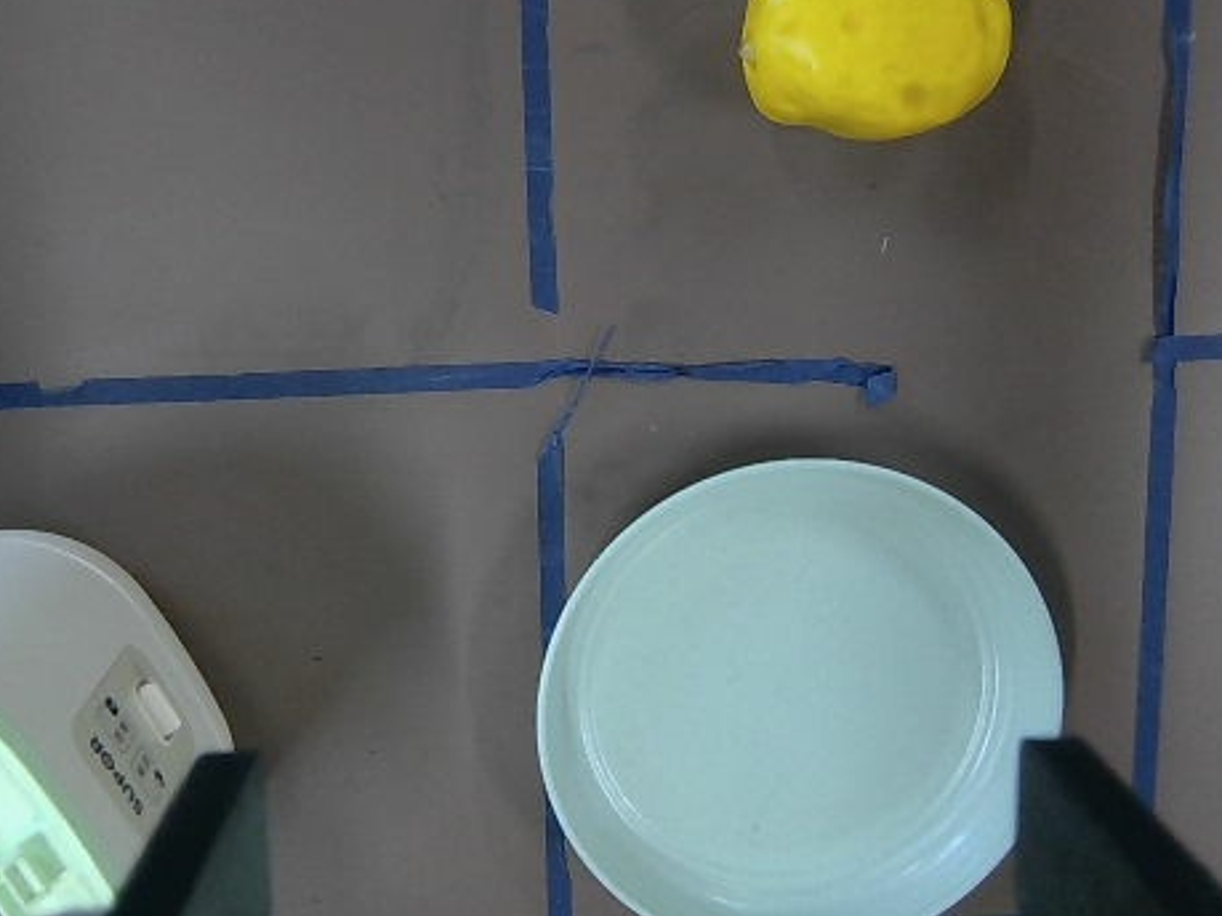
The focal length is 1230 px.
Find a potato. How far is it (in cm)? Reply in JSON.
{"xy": [879, 41], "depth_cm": 39.7}
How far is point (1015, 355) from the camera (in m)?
0.47
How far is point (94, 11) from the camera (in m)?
0.44
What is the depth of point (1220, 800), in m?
0.50
